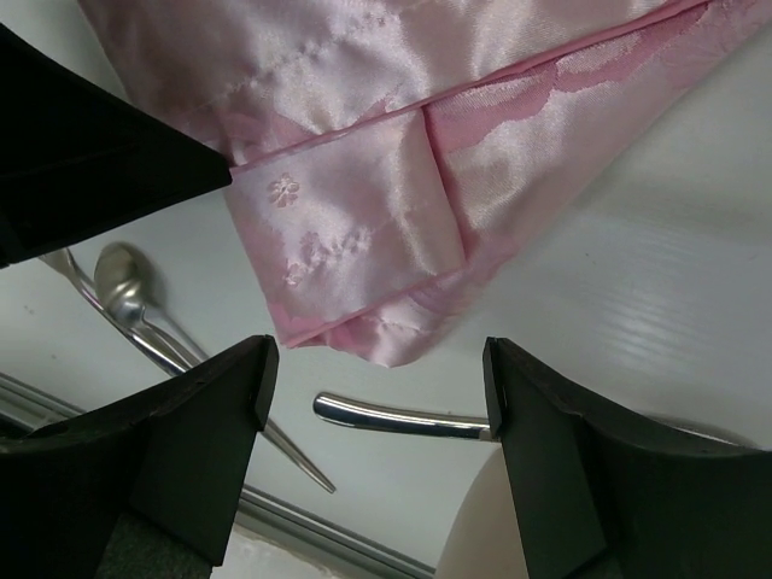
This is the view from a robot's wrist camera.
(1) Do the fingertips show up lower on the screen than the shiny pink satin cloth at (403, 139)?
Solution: yes
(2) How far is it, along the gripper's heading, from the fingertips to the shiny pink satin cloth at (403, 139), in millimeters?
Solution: around 69 mm
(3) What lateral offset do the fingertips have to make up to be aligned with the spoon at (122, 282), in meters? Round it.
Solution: left 0.16 m
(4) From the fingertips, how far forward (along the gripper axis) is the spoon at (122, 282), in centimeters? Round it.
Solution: around 10 cm
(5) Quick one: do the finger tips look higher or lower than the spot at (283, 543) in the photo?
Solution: higher
